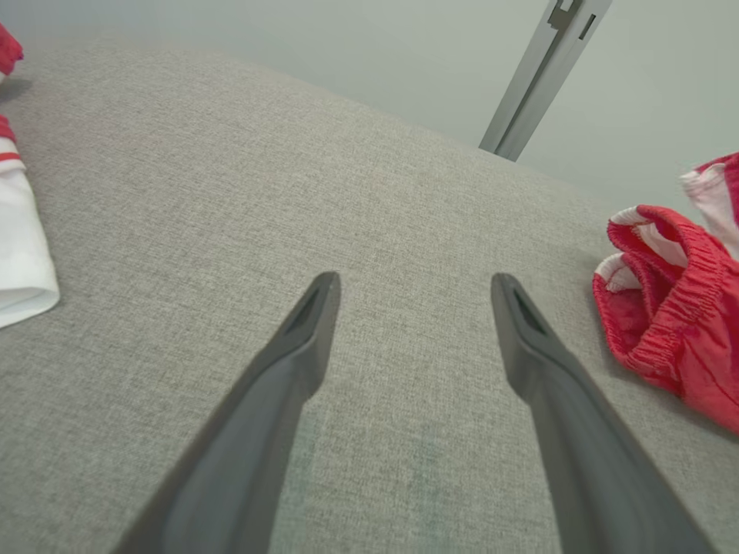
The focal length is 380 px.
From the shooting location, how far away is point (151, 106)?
0.834 ft

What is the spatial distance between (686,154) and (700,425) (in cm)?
62.7

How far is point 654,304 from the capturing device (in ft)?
0.61

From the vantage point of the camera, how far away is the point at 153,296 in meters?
0.16

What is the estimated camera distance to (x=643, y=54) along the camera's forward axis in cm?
50.8

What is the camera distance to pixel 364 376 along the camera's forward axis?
0.531 feet

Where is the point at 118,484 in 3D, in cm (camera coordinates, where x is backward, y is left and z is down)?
(-12.3, 7.9, 6.5)

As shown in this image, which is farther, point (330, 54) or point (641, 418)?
point (330, 54)

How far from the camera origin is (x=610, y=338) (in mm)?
197

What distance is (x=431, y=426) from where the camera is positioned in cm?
15.5

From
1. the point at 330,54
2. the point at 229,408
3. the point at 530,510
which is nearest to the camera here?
the point at 229,408

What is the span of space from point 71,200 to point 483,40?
0.57 m

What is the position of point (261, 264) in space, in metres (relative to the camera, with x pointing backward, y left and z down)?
(-0.187, 0.052, -0.006)

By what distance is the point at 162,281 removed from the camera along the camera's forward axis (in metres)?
0.17

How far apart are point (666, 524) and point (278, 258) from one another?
17.3 centimetres

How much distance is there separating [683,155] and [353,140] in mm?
647

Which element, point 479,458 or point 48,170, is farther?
point 48,170

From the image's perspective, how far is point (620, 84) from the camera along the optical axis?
1.774 ft

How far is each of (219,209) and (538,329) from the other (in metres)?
0.17

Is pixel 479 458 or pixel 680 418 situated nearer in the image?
pixel 479 458

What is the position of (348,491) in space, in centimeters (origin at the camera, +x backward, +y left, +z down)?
(-13.5, 0.7, 7.6)

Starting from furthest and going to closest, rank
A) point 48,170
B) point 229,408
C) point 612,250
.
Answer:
point 612,250, point 48,170, point 229,408

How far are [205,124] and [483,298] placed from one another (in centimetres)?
21.3
